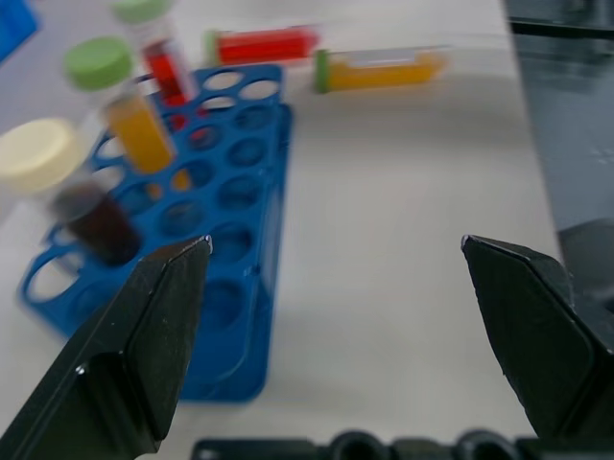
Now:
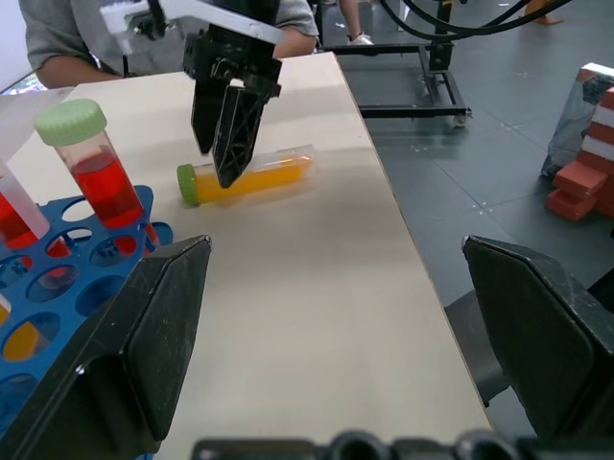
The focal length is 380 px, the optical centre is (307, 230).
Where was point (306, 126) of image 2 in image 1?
[442, 25]
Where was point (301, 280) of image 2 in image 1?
[418, 174]
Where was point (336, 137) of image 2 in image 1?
[473, 41]
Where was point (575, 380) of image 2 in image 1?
on the gripper
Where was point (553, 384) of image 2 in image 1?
on the gripper
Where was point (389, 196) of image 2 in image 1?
[520, 110]
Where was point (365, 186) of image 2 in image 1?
[495, 96]
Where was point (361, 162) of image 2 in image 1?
[496, 71]
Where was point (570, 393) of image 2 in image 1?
on the gripper
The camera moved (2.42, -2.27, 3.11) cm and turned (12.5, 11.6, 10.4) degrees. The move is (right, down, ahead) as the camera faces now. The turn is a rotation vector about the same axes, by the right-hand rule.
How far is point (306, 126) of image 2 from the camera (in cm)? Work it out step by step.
Match in image 1: (442, 25)
Lens distortion: small
With the camera's turn undone = (442, 25) rotated by (-12.5, -11.6, -10.4) degrees = (326, 116)
Shift in x = 326 - 306 = 20 px
Pixels from centre = 326 - 307 = 19 px
Depth = (focal length * move right - pixels from centre * move ahead) / shift = (380 * 2.42 - 19 * 3.11) / 20 = (919.6 - 59.09) / 20 = 860.51 / 20 = 43.0 cm
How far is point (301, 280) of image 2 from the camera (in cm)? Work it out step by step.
Match in image 1: (418, 174)
Lens distortion: small
With the camera's turn undone = (418, 174) rotated by (-12.5, -11.6, -10.4) degrees = (334, 246)
Shift in y = 246 - 280 = -34 px
Pixels from centre = 246 - 230 = 16 px
Depth = (focal length * move down - pixels from centre * move ahead) / shift = (380 * (-2.27) - 16 * 3.11) / (-34) = (-862.6 - 49.76) / (-34) = -912.36 / (-34) = 26.8 cm
